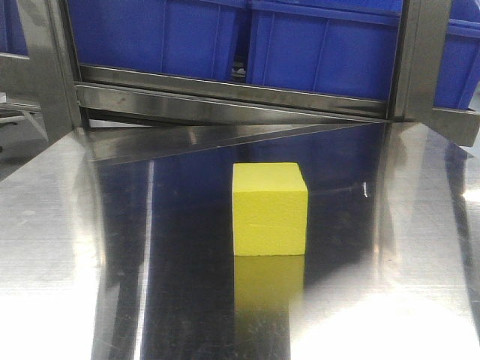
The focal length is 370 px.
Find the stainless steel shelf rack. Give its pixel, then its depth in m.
(56, 110), 0.658 m
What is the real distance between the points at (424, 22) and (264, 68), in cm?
28.2
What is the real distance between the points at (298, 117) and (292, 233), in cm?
44.4
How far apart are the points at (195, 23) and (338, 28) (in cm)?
27.0
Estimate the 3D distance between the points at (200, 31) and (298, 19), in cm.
18.7
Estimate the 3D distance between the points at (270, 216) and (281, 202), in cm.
1.5
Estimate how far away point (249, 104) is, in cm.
70.4
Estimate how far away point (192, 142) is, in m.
0.694
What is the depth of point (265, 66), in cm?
71.4
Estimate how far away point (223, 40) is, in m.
0.715
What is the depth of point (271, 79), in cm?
72.5
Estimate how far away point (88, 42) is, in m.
0.716
